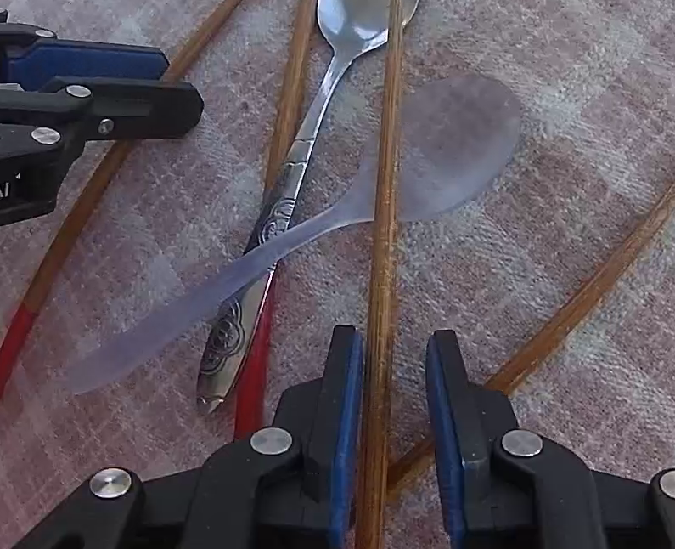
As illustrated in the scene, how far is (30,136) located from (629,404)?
0.159 m

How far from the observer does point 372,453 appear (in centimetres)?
12.6

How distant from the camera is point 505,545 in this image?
0.215ft

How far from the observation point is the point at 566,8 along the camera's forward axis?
137 millimetres

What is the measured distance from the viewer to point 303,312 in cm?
14.6

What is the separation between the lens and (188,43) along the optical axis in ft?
0.569

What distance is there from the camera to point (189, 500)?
2.93 inches

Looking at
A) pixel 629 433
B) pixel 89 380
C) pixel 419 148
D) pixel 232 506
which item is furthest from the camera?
pixel 89 380

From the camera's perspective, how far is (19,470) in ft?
0.553

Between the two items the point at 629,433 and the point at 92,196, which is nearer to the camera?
the point at 629,433

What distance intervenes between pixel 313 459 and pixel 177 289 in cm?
9.5

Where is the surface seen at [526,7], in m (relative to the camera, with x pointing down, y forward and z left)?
(-0.083, 0.141, -0.059)

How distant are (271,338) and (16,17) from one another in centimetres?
22.6

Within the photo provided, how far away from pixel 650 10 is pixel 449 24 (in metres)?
0.068

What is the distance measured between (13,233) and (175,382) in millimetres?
100

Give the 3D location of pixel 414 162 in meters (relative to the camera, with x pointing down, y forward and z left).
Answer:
(-0.031, 0.144, -0.022)

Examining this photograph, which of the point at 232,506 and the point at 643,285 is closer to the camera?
the point at 232,506

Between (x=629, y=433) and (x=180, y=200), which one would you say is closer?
(x=629, y=433)

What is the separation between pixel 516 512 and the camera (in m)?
0.067

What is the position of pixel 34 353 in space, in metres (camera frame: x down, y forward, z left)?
(0.033, 0.173, 0.115)

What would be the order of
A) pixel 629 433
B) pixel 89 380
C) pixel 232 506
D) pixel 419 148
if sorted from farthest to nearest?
pixel 89 380 → pixel 419 148 → pixel 629 433 → pixel 232 506

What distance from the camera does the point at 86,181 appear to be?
178mm

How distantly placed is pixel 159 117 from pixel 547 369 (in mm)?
134
